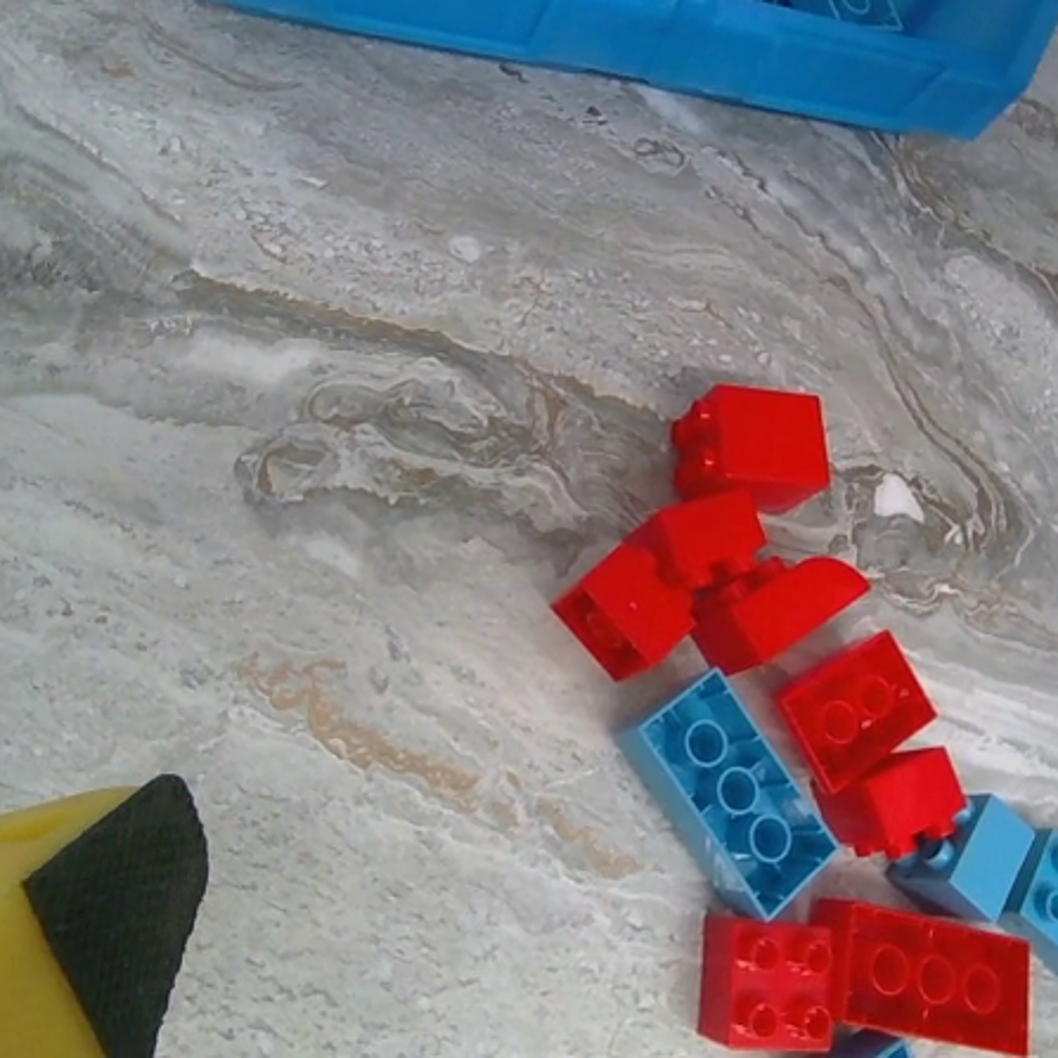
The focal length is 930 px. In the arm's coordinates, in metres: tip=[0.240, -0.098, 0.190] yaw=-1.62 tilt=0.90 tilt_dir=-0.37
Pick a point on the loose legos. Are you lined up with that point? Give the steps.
Loose legos: pixel (810, 725)
Spot straight below the gripper: (403, 864)
Offset right in the image ≈ 0.115 m
Offset up in the image ≈ 0.040 m
Image right, in the arm's axes = (cos(yaw), sin(yaw)) = (cos(-1.62), sin(-1.62)) = (-0.049, -0.999)
Image up, in the arm's axes = (-sin(yaw), cos(yaw)) = (0.999, -0.049)
Move = offset right × image right + offset up × image up = 0.115 × (-0.049, -0.999) + 0.040 × (0.999, -0.049) = (0.034, -0.117) m
New position = tip + move = (0.240, -0.098) + (0.034, -0.117) = (0.274, -0.215) m
Distance to move = √(0.034² + (-0.117)²) = 0.122 m
Lined up (within 0.02 m)? 0.122 ≥ 0.02, so no
